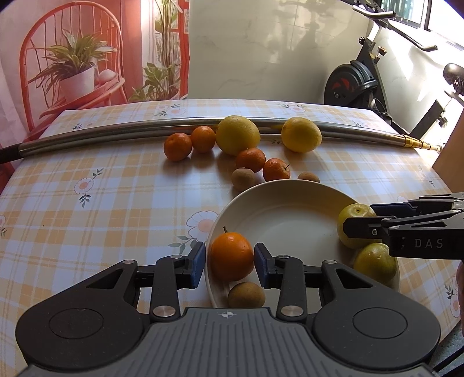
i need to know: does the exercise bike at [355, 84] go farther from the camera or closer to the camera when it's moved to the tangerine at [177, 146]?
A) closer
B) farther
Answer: A
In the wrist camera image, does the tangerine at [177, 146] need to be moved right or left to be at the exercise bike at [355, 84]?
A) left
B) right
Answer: B
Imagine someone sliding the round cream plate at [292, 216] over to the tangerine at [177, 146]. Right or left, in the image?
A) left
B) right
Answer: A
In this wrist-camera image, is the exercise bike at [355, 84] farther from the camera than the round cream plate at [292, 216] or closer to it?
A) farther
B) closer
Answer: A
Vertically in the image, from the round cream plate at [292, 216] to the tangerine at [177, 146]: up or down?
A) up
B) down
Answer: A
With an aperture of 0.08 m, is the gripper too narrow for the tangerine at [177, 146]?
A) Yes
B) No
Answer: B
